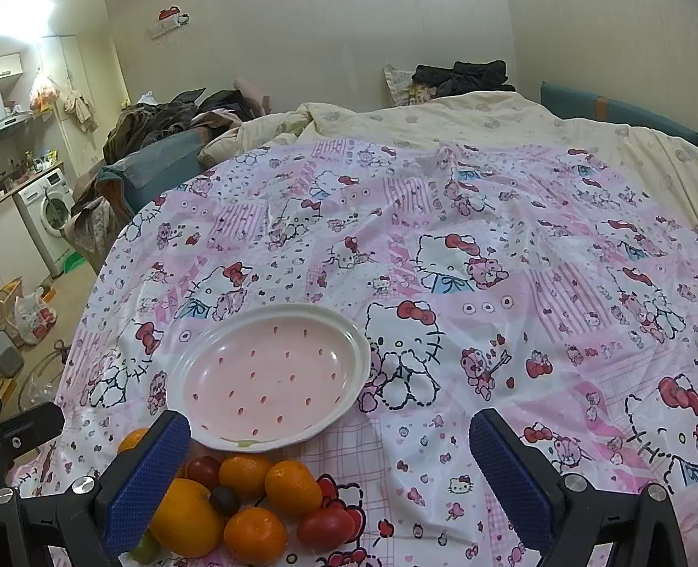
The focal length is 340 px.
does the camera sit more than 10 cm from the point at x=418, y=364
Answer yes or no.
Yes.

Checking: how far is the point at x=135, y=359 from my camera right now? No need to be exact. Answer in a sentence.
The depth is 33 cm.

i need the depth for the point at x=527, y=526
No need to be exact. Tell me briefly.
Looks like 6 cm.

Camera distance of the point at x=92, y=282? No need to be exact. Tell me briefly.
171 cm or so.

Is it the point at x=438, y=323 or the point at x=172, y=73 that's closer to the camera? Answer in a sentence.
The point at x=438, y=323 is closer to the camera.

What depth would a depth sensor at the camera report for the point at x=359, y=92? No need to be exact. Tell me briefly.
Somewhere near 149 cm.

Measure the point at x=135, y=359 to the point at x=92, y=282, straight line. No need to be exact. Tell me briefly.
Roughly 196 cm in a straight line.

